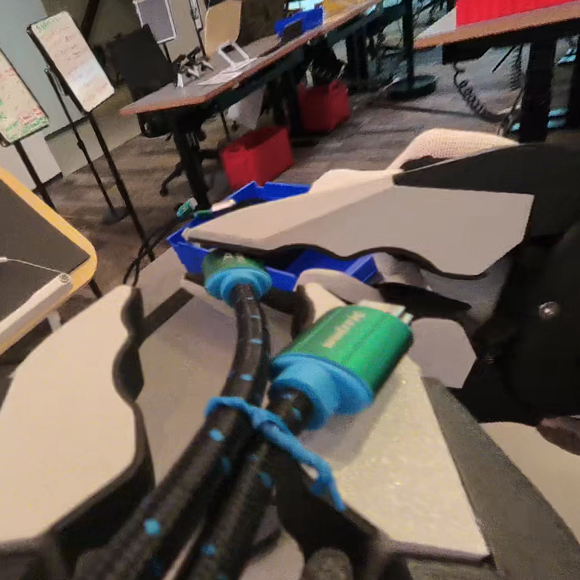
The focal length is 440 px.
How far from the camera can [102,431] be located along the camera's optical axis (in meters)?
0.071

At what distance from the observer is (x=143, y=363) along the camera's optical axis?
0.617 m

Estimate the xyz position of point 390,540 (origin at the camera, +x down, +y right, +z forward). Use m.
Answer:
(0.036, 0.013, 0.062)

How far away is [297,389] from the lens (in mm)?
79

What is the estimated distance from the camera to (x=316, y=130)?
3.734 m

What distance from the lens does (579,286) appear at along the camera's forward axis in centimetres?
15.1

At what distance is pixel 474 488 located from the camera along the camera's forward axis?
7.2 cm

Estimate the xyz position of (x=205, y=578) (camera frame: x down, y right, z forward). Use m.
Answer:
(0.036, -0.011, 0.050)

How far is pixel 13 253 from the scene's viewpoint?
49.5cm

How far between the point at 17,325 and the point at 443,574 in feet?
1.664

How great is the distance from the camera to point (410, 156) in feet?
0.591

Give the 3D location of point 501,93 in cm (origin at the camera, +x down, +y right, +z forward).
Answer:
(-127.9, 134.9, 337.4)

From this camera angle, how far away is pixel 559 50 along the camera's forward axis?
3425mm
